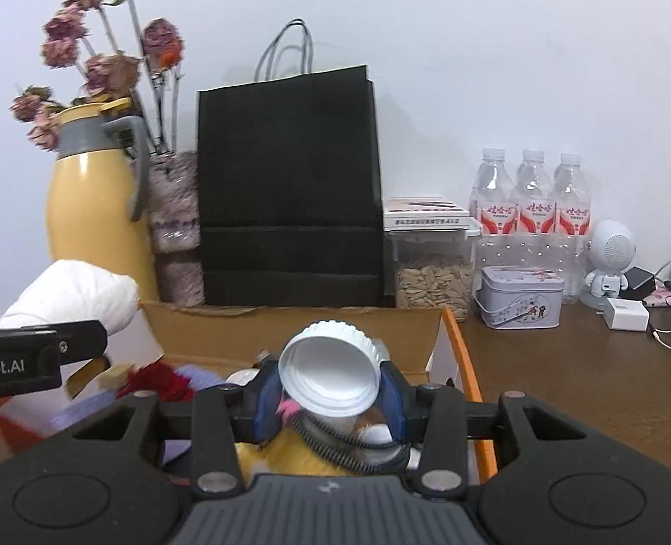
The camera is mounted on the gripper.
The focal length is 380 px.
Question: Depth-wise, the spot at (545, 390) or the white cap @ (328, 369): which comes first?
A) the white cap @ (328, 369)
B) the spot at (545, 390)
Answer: A)

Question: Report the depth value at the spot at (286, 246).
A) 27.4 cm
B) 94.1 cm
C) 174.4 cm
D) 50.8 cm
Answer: D)

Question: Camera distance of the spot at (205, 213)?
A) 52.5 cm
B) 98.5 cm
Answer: A)

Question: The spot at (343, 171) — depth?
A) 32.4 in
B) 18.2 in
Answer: B)

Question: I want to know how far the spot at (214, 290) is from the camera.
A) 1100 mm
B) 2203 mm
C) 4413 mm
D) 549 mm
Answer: D)

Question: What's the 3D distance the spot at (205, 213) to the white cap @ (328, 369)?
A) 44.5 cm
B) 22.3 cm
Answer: A)

